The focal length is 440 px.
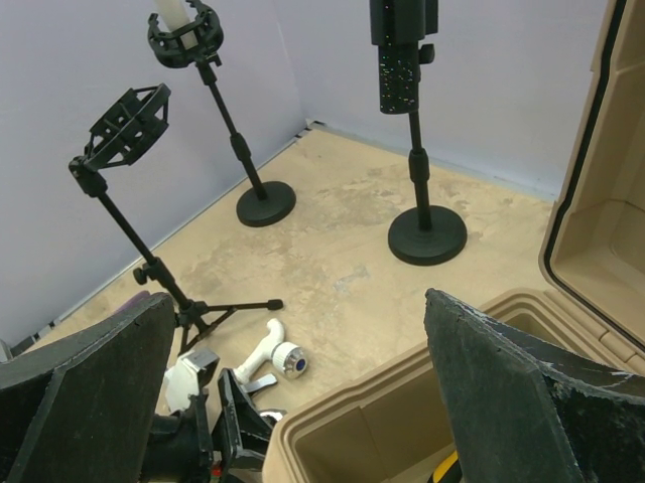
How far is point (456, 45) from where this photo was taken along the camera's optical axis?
2.033ft

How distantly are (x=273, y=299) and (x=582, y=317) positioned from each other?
40.8 centimetres

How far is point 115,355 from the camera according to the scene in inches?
4.02

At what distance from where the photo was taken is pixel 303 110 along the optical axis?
0.98 metres

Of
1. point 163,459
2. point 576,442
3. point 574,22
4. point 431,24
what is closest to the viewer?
point 576,442

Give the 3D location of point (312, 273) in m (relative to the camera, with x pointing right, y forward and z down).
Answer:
(-0.015, 0.646, 0.047)

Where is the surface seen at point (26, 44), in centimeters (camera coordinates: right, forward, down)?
(-41.6, 59.2, -27.8)

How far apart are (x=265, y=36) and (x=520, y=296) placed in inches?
28.49

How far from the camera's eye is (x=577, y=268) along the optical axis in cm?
31.8

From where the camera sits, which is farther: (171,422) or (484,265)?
(484,265)

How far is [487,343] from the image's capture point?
4.03 inches

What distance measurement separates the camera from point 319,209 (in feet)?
2.44

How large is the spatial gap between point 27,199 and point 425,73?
0.65 m

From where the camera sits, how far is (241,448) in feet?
1.19

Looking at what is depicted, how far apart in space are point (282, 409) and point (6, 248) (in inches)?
20.52

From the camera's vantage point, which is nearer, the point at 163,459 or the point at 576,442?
the point at 576,442

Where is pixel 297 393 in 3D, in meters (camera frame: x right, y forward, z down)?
(-0.030, 0.516, 0.181)

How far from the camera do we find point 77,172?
1.241ft

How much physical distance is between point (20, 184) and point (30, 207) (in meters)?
0.04

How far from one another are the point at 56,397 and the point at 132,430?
38 mm

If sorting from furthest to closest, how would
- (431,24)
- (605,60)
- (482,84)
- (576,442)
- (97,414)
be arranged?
(482,84) → (431,24) → (605,60) → (97,414) → (576,442)

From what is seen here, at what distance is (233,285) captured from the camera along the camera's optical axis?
66.9 centimetres
